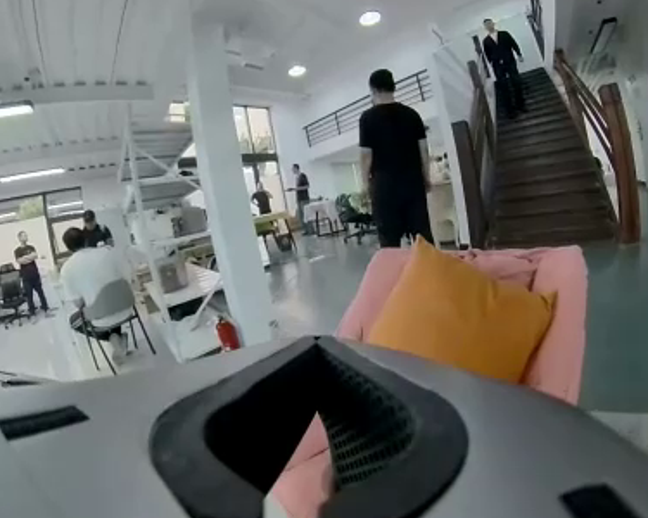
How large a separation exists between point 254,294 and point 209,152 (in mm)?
968

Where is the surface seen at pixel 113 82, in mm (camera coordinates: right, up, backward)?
(-2266, 1778, -1897)

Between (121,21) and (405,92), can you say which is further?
(405,92)

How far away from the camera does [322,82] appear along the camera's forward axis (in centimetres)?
636.6

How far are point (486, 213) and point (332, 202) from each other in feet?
9.636

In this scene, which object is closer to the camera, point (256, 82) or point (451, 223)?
point (451, 223)

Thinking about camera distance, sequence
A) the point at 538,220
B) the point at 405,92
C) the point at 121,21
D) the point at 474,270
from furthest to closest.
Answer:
the point at 405,92 > the point at 538,220 > the point at 121,21 > the point at 474,270

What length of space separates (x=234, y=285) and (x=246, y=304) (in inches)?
6.12

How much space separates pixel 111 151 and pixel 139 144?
2.604 meters

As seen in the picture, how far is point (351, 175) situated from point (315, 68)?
10.732 feet

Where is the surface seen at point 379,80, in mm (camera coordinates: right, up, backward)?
(395, 1223, -1523)

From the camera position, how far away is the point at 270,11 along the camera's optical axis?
367.8 cm

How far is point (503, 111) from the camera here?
333.6cm

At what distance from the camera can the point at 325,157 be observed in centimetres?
691.0

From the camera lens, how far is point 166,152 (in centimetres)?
205.9

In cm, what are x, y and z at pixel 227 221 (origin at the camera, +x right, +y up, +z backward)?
(-61.1, 22.3, -157.8)

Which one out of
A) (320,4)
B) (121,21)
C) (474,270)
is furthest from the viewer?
(320,4)

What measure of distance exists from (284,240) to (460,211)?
9.922 feet

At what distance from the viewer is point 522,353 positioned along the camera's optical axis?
1.484 ft

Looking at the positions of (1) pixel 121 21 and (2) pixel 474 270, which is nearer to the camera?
(2) pixel 474 270

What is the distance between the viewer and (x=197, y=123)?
4.698 ft

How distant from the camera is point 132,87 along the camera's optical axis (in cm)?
206.0

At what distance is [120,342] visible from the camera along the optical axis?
6.477 ft
